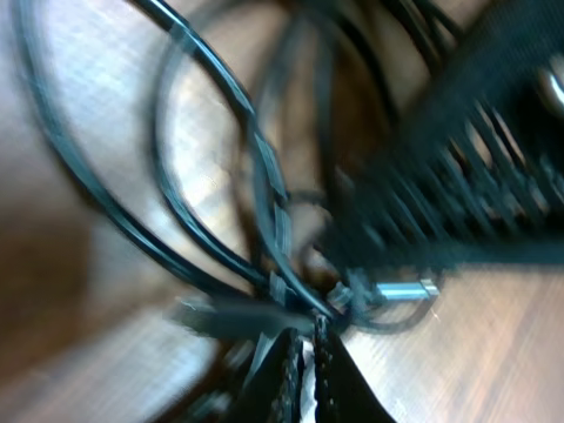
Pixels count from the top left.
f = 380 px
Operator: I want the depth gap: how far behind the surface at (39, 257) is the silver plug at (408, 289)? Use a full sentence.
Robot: Depth-wise, the silver plug at (408, 289) exceeds the surface at (39, 257) by 63 mm.
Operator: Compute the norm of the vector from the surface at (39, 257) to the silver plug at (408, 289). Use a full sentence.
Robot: Going straight from the surface at (39, 257) to the silver plug at (408, 289) covers 131 mm.
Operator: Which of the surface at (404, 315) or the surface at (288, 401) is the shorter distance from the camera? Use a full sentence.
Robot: Of the surface at (404, 315) and the surface at (288, 401), the camera is closer to the surface at (288, 401).
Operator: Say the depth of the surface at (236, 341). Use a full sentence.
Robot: The z-distance from the camera to the surface at (236, 341) is 123 mm.
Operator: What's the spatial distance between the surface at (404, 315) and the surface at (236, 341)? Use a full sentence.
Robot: distance from the surface at (404, 315) to the surface at (236, 341) is roughly 77 mm
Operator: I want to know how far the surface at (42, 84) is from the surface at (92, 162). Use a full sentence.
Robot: The straight-line distance between the surface at (42, 84) and the surface at (92, 162) is 21 mm.
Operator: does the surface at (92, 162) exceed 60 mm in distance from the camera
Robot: yes
